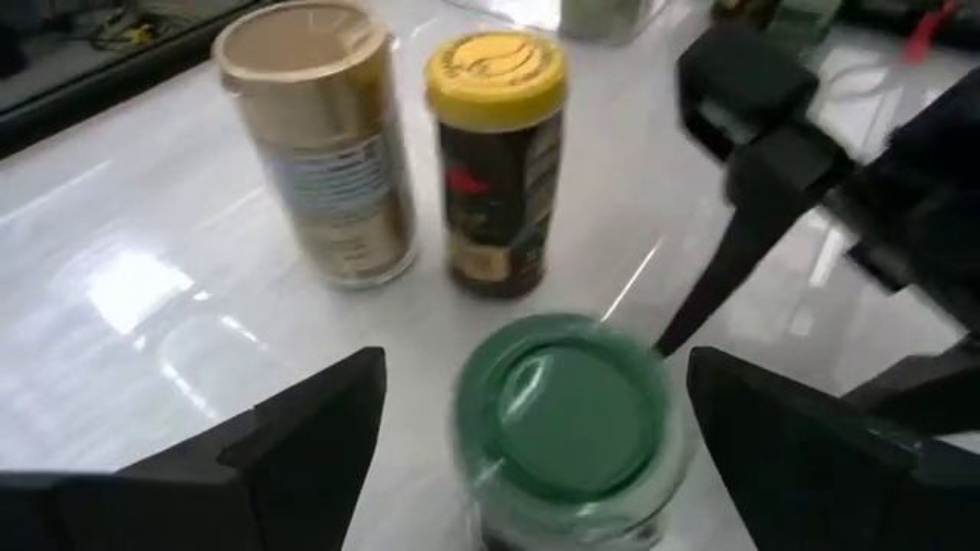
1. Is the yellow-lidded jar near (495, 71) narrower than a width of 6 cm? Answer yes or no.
yes
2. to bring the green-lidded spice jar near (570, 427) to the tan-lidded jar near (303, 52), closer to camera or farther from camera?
farther
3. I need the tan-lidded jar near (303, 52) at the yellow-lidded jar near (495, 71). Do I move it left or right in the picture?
right
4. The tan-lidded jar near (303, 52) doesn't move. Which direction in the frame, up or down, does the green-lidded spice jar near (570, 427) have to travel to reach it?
up
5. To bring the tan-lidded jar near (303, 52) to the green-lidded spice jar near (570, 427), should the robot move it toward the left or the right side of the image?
right
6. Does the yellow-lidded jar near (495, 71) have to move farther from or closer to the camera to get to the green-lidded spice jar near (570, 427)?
closer
